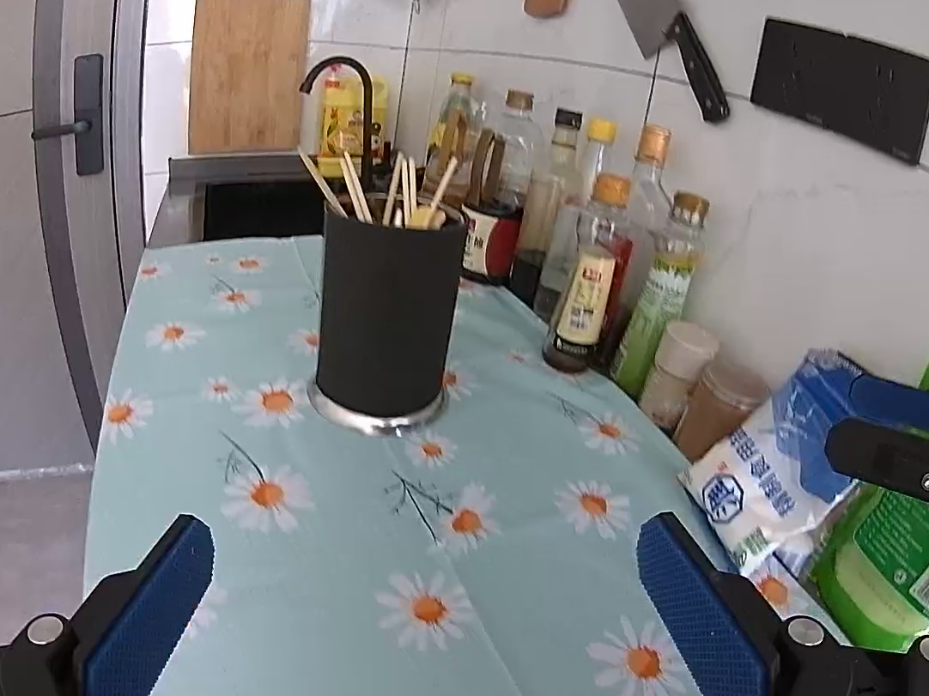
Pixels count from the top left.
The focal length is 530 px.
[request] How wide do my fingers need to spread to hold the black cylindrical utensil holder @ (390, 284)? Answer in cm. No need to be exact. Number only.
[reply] 10
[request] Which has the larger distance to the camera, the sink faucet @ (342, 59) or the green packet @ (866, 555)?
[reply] sink faucet
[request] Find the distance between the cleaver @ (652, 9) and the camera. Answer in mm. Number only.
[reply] 436
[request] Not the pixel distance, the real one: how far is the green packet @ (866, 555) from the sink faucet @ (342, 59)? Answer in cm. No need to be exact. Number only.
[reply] 108
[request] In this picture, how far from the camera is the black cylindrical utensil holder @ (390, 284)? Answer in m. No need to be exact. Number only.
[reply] 0.36
